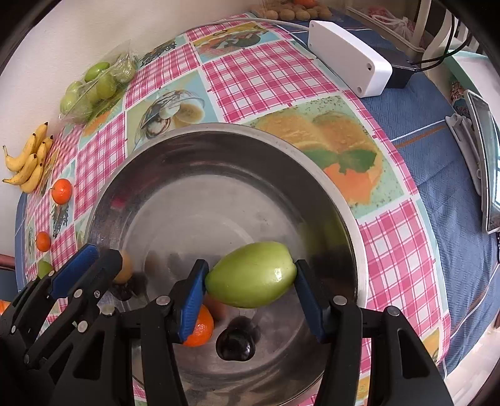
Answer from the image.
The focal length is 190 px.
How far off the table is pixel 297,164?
Around 1.2 inches.
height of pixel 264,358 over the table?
Around 0.0 inches.
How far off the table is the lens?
Around 5.4 inches.
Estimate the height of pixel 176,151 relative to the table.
Around 0.8 inches.
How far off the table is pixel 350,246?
Around 1.3 inches.
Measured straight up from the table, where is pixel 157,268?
Around 0.0 inches.
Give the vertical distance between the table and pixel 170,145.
Around 1.1 inches.
